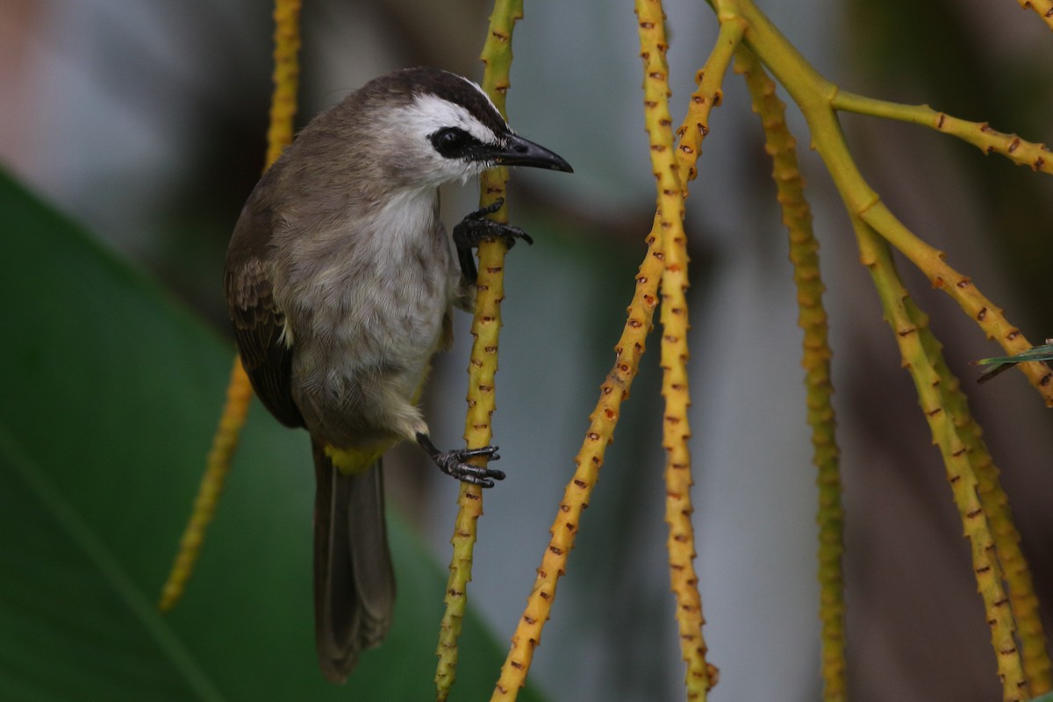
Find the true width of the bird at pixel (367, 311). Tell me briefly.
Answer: It's about 6.1 centimetres across.
